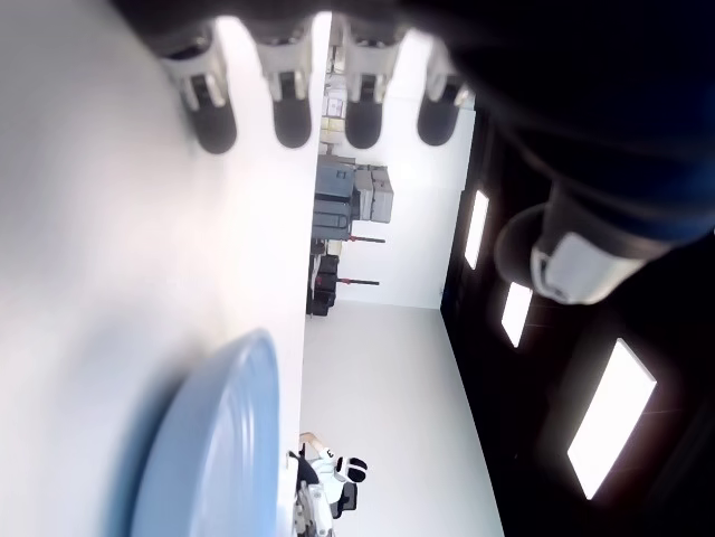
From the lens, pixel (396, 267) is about 4.9 m away.
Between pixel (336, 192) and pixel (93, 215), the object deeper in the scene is pixel (336, 192).
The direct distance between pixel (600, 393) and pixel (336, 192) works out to 2.6 m.
